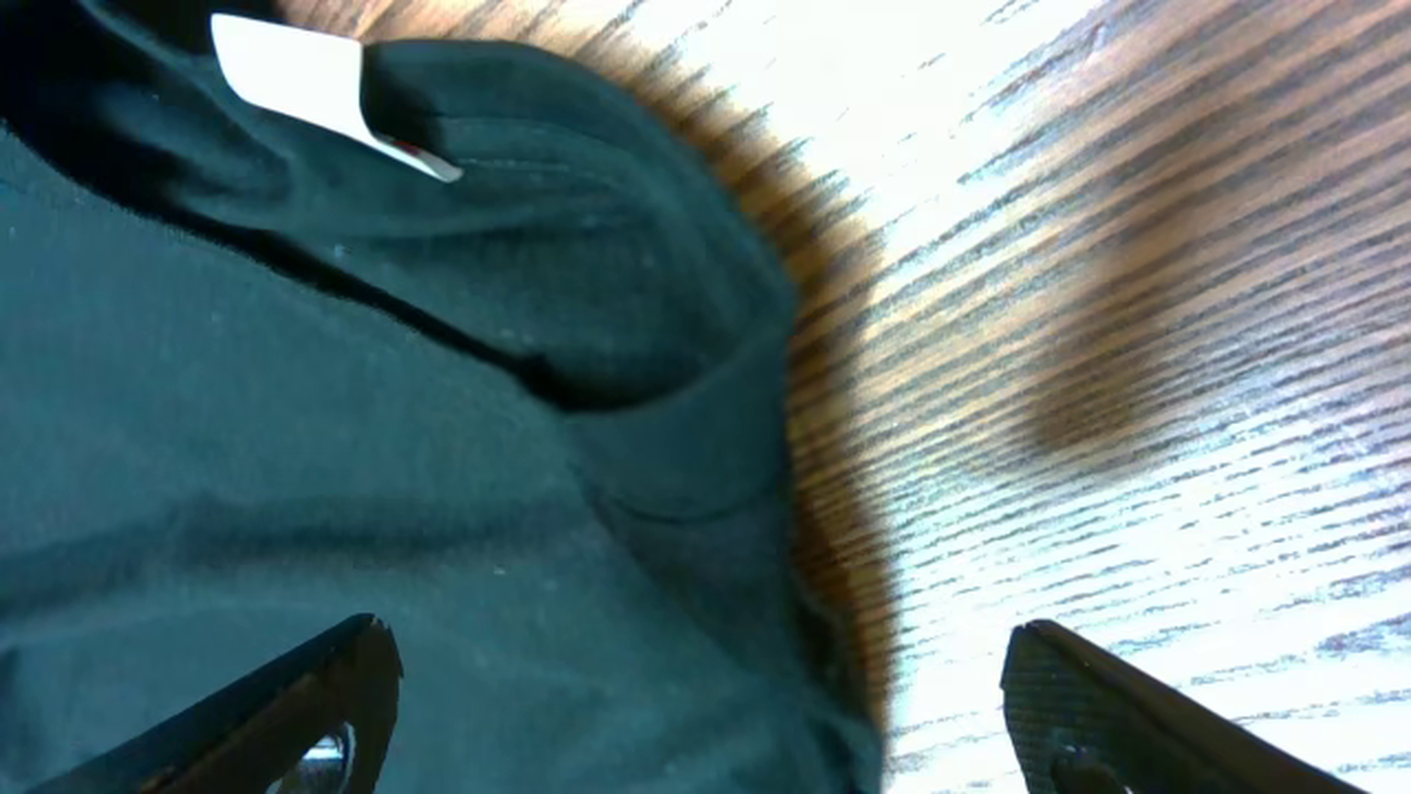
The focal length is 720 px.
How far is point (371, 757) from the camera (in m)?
0.088
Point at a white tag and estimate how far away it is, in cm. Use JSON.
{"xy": [292, 67], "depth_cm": 12.5}
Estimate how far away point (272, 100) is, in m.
0.129
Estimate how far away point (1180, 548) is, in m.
0.112
